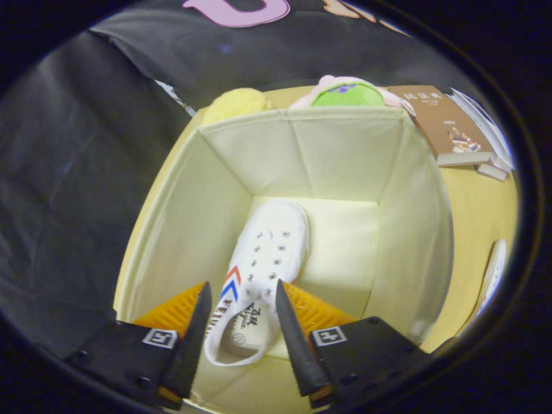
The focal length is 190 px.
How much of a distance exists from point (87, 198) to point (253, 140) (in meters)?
0.579

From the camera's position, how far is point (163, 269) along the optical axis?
138mm

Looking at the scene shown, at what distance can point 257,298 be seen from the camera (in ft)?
0.589

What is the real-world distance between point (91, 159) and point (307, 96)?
63.2cm

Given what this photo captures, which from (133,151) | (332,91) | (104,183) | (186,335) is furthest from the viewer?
(133,151)

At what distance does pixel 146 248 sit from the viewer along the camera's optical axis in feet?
0.399

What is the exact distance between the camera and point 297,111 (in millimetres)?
127

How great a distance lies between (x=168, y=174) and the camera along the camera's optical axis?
147mm

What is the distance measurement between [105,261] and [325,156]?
0.699 m

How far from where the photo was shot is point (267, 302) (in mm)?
176

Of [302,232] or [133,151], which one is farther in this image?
[133,151]

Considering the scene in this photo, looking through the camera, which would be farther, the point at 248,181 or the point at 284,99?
the point at 284,99

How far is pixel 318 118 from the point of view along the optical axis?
0.422 feet

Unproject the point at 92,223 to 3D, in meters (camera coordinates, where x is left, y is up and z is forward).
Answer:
(0.566, -0.054, 0.376)

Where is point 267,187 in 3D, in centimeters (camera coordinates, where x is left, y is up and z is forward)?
(1.2, 3.1, 26.4)

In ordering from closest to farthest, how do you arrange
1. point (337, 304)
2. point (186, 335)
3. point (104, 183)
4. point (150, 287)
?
point (186, 335), point (150, 287), point (337, 304), point (104, 183)

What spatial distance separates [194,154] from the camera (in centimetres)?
17.1

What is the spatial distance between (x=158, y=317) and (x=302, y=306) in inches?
3.48

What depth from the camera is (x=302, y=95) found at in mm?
425

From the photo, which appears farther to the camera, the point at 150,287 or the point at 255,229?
the point at 255,229

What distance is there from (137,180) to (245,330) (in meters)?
0.637

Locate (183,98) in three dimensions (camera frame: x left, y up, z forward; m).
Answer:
(0.363, 0.537, 0.596)

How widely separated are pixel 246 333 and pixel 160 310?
0.123 metres
